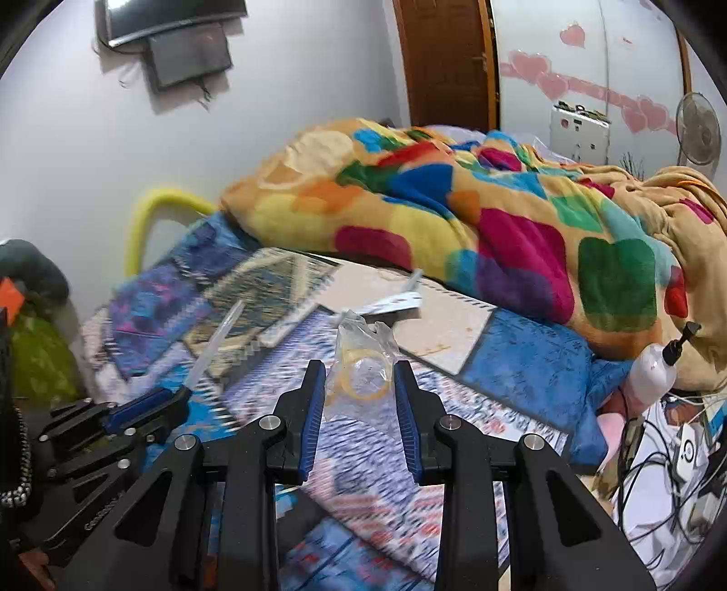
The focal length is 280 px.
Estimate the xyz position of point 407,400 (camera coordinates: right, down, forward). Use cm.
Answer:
(1.8, 3.4, 9.3)

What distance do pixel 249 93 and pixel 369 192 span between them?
4.030ft

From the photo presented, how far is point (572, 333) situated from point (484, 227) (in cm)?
19.3

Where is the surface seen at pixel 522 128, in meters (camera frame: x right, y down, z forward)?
(1.114, -1.153, 1.357)

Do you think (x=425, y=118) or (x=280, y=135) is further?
(x=425, y=118)

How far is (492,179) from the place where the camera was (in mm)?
390

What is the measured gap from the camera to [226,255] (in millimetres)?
503

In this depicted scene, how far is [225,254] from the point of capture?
1.683 feet

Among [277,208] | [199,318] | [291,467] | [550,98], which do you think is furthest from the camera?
[550,98]

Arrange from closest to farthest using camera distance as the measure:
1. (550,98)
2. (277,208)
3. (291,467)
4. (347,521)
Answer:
1. (291,467)
2. (347,521)
3. (277,208)
4. (550,98)

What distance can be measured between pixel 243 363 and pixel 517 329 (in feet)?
1.06

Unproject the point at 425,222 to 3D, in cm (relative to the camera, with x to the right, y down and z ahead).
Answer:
(10.8, -12.2, 41.0)

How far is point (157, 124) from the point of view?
797mm

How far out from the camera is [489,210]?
36.1 cm

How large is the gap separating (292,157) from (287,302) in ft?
1.49

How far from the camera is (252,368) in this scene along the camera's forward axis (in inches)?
12.10

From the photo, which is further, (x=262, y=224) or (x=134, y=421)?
(x=262, y=224)

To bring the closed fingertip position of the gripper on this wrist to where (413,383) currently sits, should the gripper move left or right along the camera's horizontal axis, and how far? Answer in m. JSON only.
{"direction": "right", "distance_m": 0.021}

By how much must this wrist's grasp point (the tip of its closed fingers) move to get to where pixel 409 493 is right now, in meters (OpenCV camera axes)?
(0.043, 0.121, 0.060)

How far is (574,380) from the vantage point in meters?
0.22

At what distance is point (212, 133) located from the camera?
3.446ft

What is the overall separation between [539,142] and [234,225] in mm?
1075

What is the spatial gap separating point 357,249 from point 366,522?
1.252 ft

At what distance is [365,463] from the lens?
215 mm

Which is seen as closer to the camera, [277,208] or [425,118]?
[277,208]

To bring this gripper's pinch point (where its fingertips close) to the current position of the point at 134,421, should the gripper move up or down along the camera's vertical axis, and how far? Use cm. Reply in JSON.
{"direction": "down", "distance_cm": 3.4}

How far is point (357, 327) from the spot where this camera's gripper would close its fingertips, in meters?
0.03
